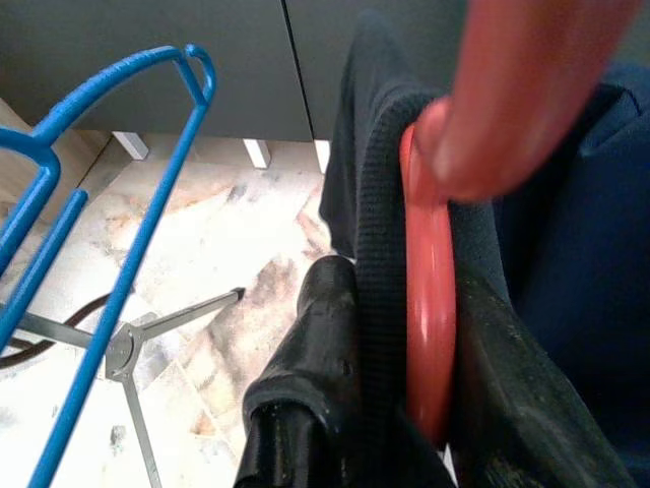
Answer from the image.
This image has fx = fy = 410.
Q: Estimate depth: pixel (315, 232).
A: Roughly 101.2 centimetres from the viewpoint.
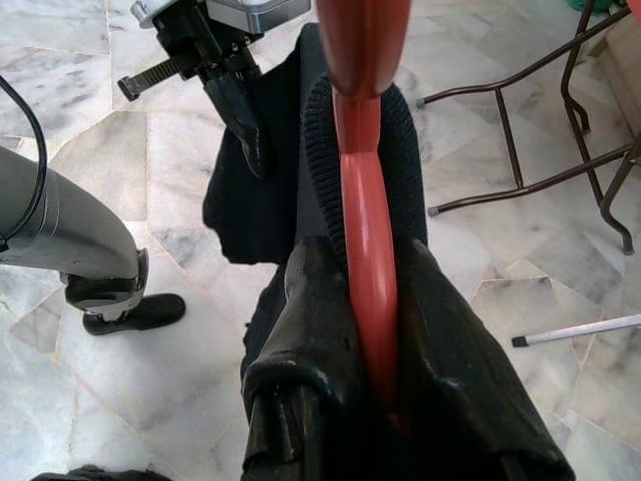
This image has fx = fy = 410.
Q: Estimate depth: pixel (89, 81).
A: Roughly 109.4 centimetres from the viewpoint.
